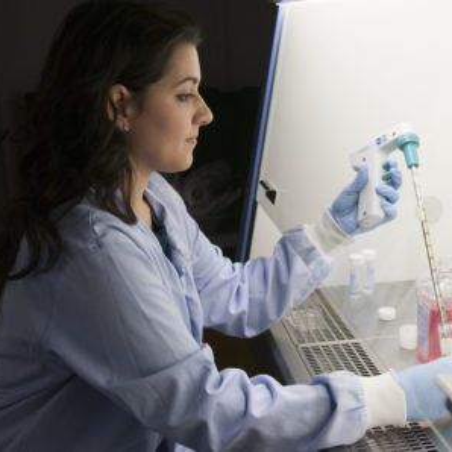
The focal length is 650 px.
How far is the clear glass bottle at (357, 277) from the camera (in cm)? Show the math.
Edge pixels: (357, 253), (357, 295)
Actual span ≈ 10.7 cm
Apparent span = 295 - 253 = 42 px
Distance = focal length × actual span / apparent span = 650 × 10.7 / 42 = 165.6 cm
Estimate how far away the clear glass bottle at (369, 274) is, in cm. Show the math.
Edge pixels: (368, 249), (368, 294)
Actual span ≈ 11.6 cm
Apparent span = 294 - 249 = 45 px
Distance = focal length × actual span / apparent span = 650 × 11.6 / 45 = 167.6 cm
